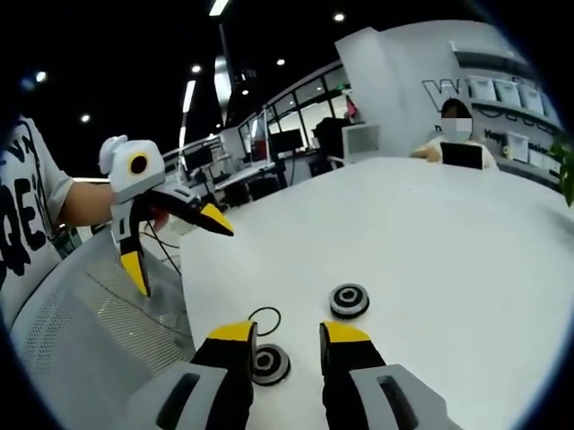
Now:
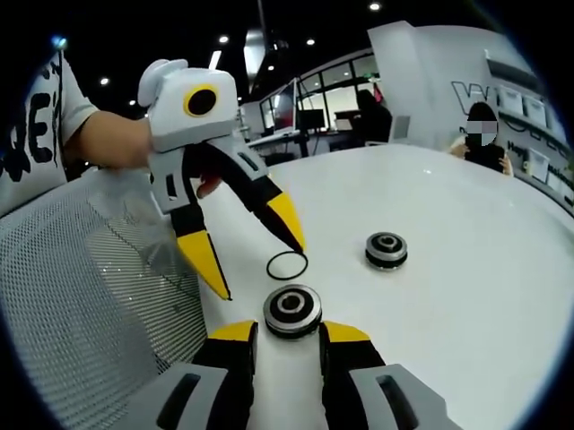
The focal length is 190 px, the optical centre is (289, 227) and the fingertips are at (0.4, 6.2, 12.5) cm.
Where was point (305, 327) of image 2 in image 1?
[276, 378]
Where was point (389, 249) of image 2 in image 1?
[351, 303]
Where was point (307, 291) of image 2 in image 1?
[276, 350]
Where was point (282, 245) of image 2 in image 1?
[257, 300]
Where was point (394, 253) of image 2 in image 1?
[355, 305]
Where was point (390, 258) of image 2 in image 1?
[352, 311]
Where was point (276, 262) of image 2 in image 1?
[255, 317]
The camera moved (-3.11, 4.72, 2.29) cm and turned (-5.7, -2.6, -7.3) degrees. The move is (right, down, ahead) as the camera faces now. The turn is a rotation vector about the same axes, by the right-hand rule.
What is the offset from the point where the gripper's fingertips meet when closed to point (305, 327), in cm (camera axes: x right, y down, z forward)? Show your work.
Same point in image 1: (276, 378)
Lens distortion: too large to triangulate
Depth ≈ 11.4 cm
Right of the camera ≈ 1.1 cm
Down from the camera ≈ 6.7 cm
From the fingertips = (right, down, depth) - fingertips = (1.1, 6.7, 11.4) - (0.4, 6.2, 12.5) = (0.7, 0.5, -1.1) cm
Between the fingers? yes
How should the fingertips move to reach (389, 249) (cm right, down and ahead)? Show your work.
Same point in image 1: (351, 303)
Lens distortion: too large to triangulate
Depth ≈ 15.6 cm
Right of the camera ≈ 9.2 cm
Down from the camera ≈ 2.0 cm
From the fingertips = (right, down, depth) - fingertips = (9.2, 2.0, 15.6) - (0.4, 6.2, 12.5) = (8.8, -4.2, 3.1) cm
Between the fingers? no
